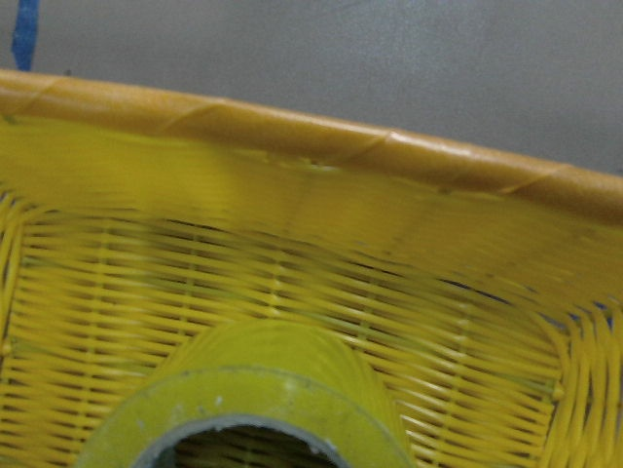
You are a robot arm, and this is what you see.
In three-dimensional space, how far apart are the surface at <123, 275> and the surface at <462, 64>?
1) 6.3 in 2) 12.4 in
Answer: 1
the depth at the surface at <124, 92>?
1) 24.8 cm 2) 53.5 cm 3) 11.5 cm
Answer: 3
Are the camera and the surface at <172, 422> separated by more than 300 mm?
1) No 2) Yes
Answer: 1
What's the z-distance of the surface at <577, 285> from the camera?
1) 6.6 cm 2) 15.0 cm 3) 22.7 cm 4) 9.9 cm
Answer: 2
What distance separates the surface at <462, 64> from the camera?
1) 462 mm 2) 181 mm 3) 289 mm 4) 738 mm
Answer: 2
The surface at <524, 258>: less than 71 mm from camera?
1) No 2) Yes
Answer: 1
